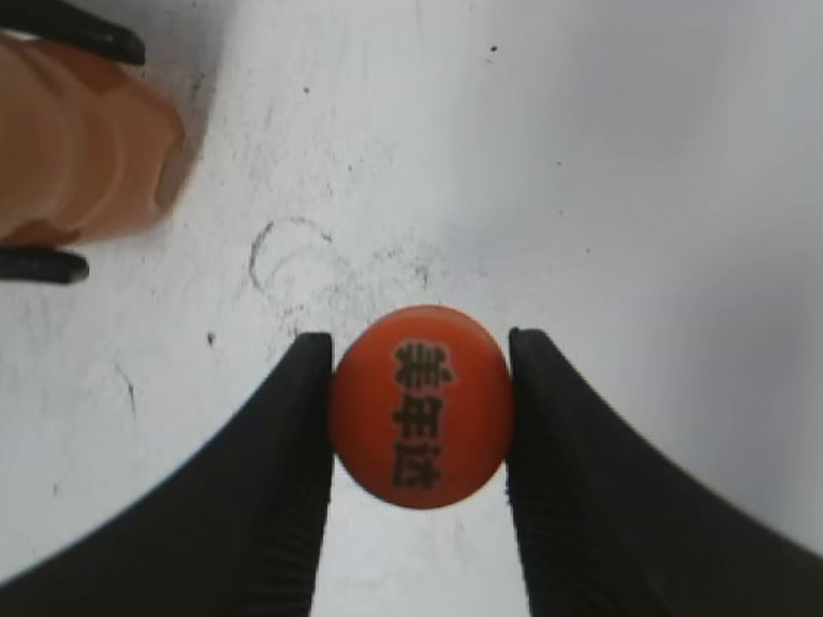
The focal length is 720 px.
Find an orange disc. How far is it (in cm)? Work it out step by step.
Location: (421, 407)
Endpoints: (421, 306), (421, 508)
Size in the image = 508 - 306 = 202 px
True size ≈ 3.1 cm
Distance = focal length * true size / size in the image = 720 * 3.1 / 202 = 11.0 cm
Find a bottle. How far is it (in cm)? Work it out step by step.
Location: (67, 142)
Endpoints: (71, 47), (71, 241)
Size in the image = 241 - 47 = 194 px
True size ≈ 5.1 cm
Distance = focal length * true size / size in the image = 720 * 5.1 / 194 = 18.9 cm
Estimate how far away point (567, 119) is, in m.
0.223
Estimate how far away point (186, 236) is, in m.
0.242
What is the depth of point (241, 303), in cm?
24.1
